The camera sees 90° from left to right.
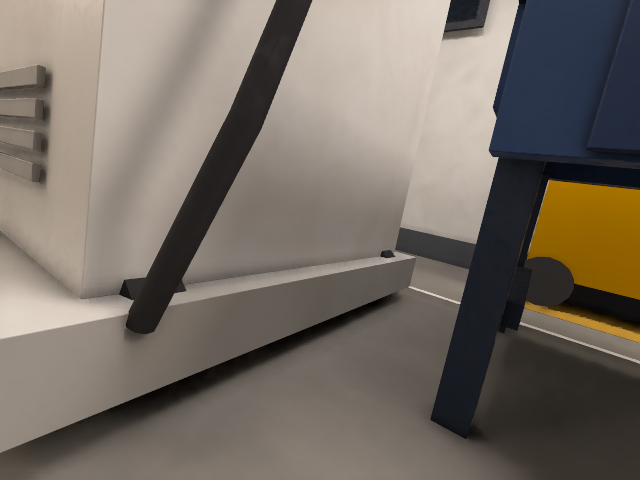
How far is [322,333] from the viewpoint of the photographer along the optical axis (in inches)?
37.56

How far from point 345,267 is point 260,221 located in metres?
0.364

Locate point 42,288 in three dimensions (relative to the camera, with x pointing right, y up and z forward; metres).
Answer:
(-0.401, -0.070, 0.463)

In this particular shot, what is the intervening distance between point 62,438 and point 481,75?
324.3cm

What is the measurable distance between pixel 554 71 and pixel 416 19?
0.785m

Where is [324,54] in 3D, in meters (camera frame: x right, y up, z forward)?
(0.010, 0.428, 0.739)

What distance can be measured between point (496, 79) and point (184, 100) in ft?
9.452

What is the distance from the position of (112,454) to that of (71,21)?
61.0cm

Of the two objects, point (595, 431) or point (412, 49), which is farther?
point (412, 49)

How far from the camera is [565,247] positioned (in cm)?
173.2

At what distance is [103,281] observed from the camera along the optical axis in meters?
0.468

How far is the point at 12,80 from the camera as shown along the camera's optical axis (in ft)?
1.847

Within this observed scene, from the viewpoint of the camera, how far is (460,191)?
277.0 cm

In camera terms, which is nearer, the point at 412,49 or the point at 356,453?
the point at 356,453

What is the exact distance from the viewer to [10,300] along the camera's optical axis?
41.3 centimetres

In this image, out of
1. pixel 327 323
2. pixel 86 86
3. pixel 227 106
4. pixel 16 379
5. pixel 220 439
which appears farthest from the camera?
pixel 327 323

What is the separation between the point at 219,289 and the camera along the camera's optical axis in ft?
1.937

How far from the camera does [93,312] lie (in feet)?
1.383

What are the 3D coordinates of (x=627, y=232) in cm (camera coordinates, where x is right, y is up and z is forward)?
(152.9, 3.7, 159.2)

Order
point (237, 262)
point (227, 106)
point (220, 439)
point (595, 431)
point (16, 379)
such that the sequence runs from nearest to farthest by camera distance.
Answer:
point (16, 379) → point (220, 439) → point (227, 106) → point (237, 262) → point (595, 431)

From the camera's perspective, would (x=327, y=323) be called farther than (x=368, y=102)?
Yes

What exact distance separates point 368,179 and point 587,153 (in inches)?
25.89

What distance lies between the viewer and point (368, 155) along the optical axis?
1018 millimetres
